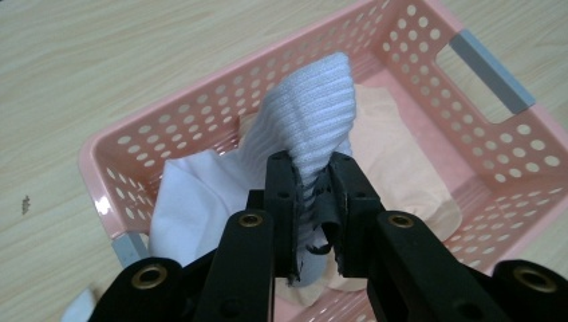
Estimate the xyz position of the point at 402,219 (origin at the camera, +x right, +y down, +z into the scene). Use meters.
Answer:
(0.030, 0.015, 0.073)

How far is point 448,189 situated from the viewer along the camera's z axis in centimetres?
27.3

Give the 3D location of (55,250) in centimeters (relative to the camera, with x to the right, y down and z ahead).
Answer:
(-18.7, 7.3, 23.7)

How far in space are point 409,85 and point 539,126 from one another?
0.378ft

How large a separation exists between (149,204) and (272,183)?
17.4 cm

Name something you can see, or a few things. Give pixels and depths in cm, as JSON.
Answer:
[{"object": "white ribbed cloth", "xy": [311, 124], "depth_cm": 10.3}, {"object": "pink basket", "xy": [429, 61], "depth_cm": 26.6}]

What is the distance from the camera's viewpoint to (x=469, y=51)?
0.233 metres

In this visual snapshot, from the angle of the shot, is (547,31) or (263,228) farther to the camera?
(547,31)

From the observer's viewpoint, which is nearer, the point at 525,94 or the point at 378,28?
the point at 525,94

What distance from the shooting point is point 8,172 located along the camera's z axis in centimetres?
25.2

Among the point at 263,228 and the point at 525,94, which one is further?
the point at 525,94

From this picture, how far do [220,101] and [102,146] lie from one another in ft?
0.288

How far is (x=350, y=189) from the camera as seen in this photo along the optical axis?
84mm

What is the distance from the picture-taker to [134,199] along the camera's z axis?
0.203m

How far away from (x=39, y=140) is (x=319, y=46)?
26.6cm

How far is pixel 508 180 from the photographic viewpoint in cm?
25.8

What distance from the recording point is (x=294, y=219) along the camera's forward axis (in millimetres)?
80

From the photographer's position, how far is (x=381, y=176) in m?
0.272
